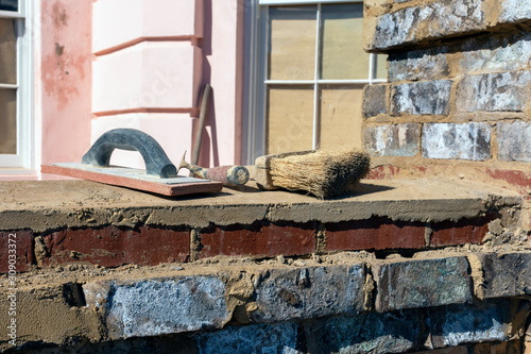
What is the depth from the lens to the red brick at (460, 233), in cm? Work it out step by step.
Edge pixels: (430, 236), (488, 230)
True size across the line of sight: about 9.8 cm
Apparent size = sqrt((488 - 430)^2 + (236 - 230)^2) = 58 px
Focal length: about 1200 px
Distance = focal length * true size / apparent size = 1200 * 9.8 / 58 = 202.8 cm
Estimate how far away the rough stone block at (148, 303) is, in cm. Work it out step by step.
Edge pixels: (88, 306), (225, 297)
True size across the line of sight: about 20.4 cm
Apparent size = sqrt((225 - 88)^2 + (306 - 297)^2) = 137 px
Distance = focal length * true size / apparent size = 1200 * 20.4 / 137 = 178.7 cm
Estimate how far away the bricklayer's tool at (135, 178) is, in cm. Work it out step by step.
Edge pixels: (60, 162), (218, 192)
True size across the line of sight: about 26.0 cm
Apparent size = sqrt((218 - 60)^2 + (192 - 162)^2) = 161 px
Distance = focal length * true size / apparent size = 1200 * 26.0 / 161 = 193.8 cm
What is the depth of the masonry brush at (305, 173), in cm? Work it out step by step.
Edge pixels: (254, 172), (368, 172)
True size across the line of sight: about 18.7 cm
Apparent size = 368 - 254 = 114 px
Distance = focal length * true size / apparent size = 1200 * 18.7 / 114 = 196.8 cm
